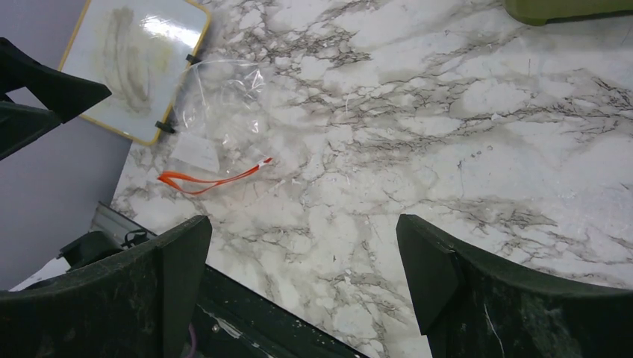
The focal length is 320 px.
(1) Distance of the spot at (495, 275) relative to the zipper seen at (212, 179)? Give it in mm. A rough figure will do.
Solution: It comes to 555 millimetres.
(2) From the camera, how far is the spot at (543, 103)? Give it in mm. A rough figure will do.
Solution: Roughly 343 millimetres from the viewpoint.
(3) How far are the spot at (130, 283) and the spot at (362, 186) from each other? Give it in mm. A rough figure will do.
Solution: That's roughly 362 millimetres.
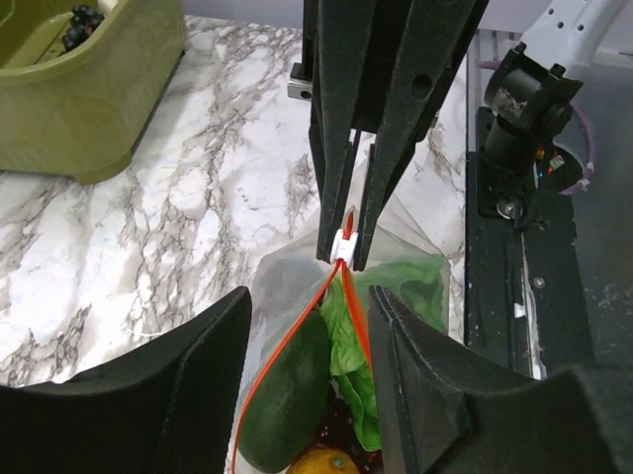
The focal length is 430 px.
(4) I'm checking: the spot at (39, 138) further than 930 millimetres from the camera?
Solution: no
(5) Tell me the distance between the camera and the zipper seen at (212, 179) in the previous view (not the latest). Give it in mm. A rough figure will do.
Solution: 579 millimetres, roughly.
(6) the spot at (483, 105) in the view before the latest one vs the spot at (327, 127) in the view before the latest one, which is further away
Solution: The spot at (327, 127) in the view before the latest one lies farther out.
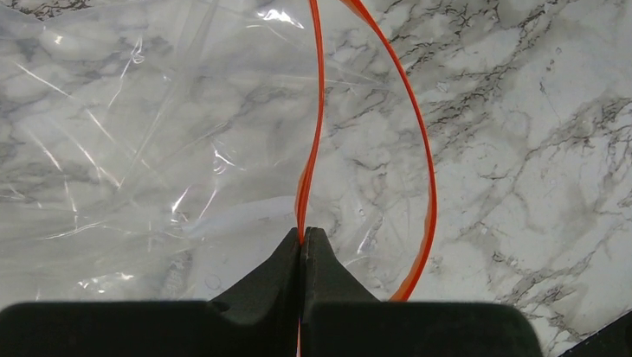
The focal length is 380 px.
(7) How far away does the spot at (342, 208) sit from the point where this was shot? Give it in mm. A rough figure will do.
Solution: The camera is 270 millimetres from the spot at (342, 208).
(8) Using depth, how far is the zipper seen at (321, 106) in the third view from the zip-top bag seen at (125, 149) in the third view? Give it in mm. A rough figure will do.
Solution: Roughly 127 millimetres in a straight line.
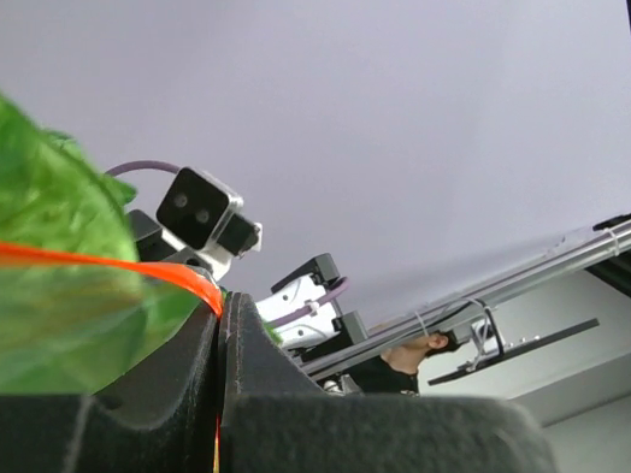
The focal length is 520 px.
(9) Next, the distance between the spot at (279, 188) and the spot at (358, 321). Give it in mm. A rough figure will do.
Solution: roughly 343 millimetres
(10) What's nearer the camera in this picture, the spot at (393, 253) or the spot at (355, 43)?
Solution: The closer one is the spot at (355, 43).
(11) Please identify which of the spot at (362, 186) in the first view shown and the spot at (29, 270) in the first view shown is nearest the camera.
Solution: Pretty sure it's the spot at (362, 186) in the first view shown.
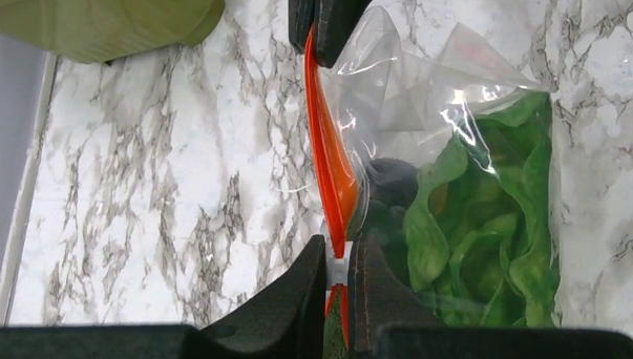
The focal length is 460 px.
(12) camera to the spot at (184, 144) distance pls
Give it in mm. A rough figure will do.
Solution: Approximately 524 millimetres.
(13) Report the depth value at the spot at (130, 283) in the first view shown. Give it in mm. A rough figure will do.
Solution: Estimated at 84 millimetres.
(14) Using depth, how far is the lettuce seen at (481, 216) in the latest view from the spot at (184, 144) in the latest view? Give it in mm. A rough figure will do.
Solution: About 418 millimetres apart.
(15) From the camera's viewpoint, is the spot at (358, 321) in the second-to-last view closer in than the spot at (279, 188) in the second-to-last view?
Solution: yes
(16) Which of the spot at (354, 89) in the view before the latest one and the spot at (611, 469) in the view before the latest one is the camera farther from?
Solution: The spot at (611, 469) in the view before the latest one is further.
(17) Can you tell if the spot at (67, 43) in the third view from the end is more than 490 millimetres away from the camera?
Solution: no
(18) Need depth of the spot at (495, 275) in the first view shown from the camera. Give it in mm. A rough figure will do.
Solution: 77 millimetres.
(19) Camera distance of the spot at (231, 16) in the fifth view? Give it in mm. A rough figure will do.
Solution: Roughly 529 millimetres from the viewpoint.
